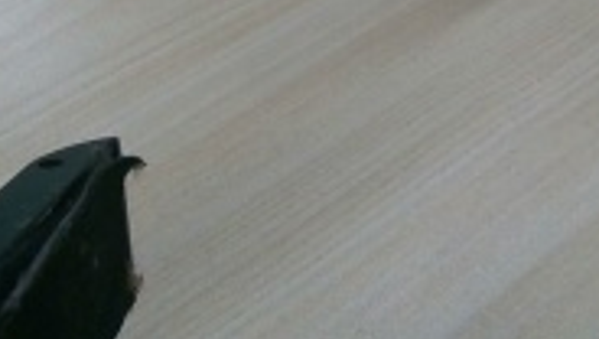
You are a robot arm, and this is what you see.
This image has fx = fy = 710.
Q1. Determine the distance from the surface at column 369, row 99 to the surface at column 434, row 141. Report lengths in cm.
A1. 2.2 centimetres

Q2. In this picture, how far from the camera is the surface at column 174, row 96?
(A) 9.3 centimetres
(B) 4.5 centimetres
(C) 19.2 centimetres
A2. (C) 19.2 centimetres

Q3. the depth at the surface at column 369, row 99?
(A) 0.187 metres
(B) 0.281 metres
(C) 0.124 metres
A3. (A) 0.187 metres

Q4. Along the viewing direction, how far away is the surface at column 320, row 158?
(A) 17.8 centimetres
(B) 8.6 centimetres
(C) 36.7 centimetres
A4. (A) 17.8 centimetres

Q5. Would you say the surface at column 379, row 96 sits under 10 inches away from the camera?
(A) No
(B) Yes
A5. (B) Yes

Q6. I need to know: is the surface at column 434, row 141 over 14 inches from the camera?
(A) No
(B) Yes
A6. (A) No

